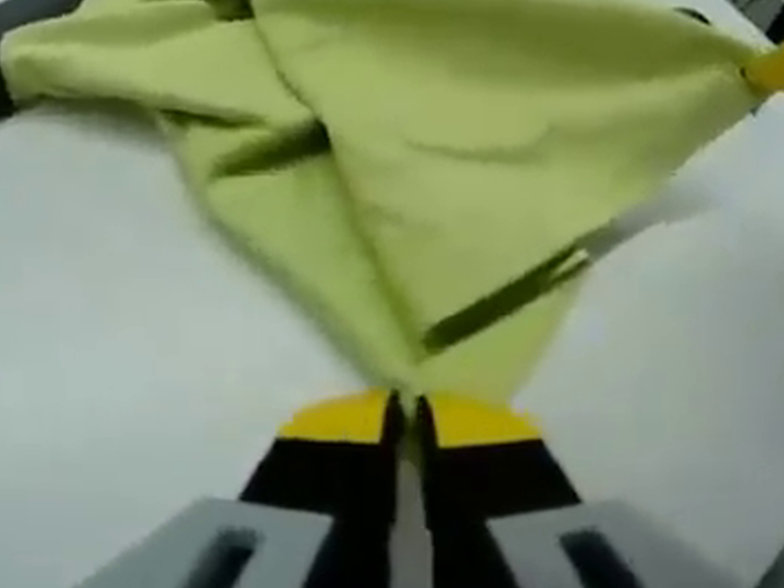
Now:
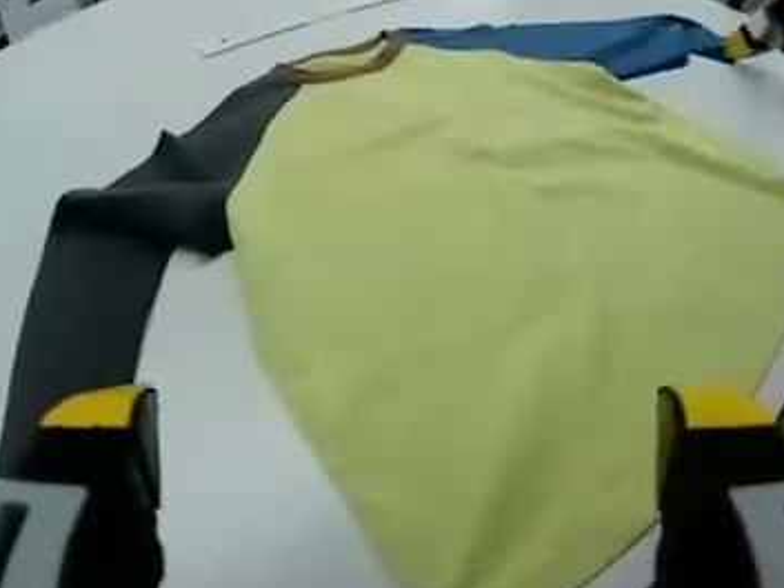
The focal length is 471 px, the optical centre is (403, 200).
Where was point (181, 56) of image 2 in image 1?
out of view
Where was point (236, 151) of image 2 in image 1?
hidden
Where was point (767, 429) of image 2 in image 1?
on the gripper
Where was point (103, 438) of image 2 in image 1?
on the gripper
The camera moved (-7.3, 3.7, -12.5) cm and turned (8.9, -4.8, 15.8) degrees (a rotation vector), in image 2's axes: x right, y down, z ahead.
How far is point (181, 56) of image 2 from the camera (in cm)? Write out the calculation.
Match in image 1: out of view, so can't triangulate
Depth ≈ 49.4 cm
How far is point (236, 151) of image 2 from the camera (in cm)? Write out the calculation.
Match in image 1: hidden, so can't triangulate
Depth ≈ 32.9 cm
